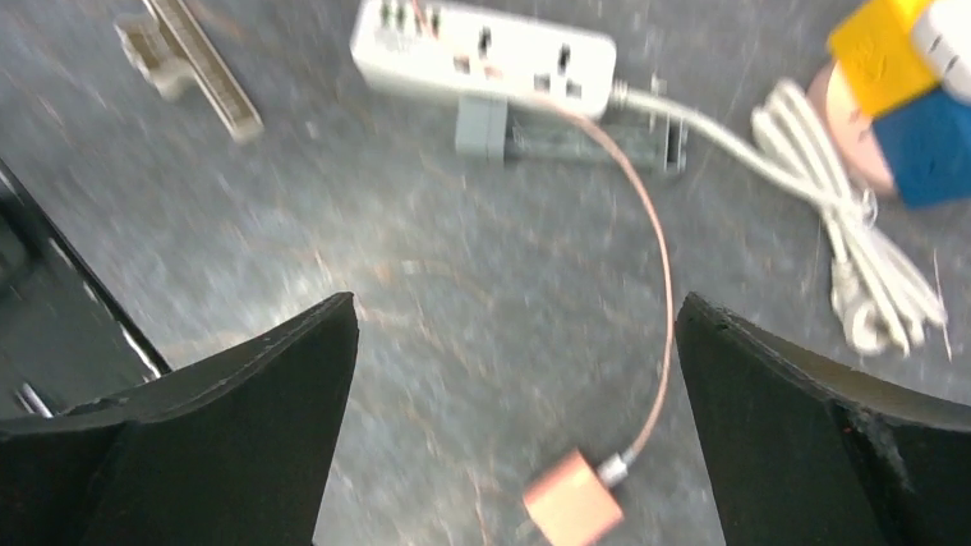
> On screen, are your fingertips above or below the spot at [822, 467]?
In the frame, the fingertips are above the spot at [822, 467].
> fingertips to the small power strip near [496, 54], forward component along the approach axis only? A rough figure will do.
The small power strip near [496, 54]: 9 in.
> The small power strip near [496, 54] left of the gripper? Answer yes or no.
yes
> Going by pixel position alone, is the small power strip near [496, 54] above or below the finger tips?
The small power strip near [496, 54] appears above the finger tips in the photo.
